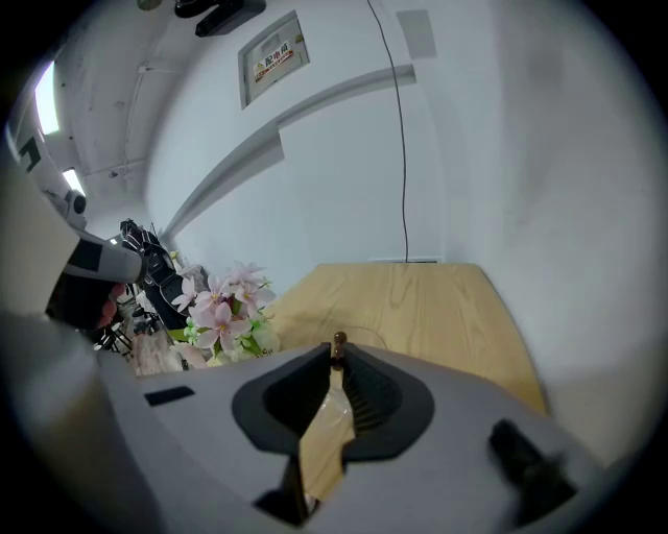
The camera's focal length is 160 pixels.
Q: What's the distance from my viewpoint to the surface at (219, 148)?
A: ~0.783m
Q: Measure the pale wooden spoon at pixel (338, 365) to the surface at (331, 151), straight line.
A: ~0.775m
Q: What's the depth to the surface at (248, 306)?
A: ~0.211m
